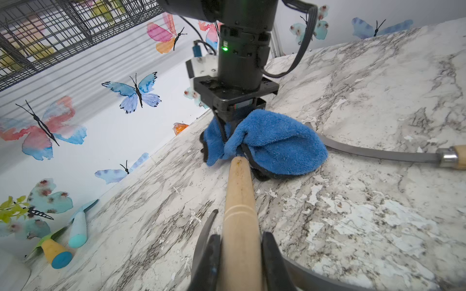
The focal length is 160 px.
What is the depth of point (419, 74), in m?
0.26
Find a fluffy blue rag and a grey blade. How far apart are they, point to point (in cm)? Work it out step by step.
Fluffy blue rag: pixel (284, 147), depth ≈ 19.6 cm
Grey blade: pixel (201, 238), depth ≈ 20.7 cm
Gap across the image ≈ 14.8 cm
Depth gap = 20.7 − 19.6 = 1.1 cm
Distance = √(gap across the image² + depth gap²) = √(14.8² + 1.1²) = 14.8 cm
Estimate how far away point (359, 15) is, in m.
0.47
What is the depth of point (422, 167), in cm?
16.4
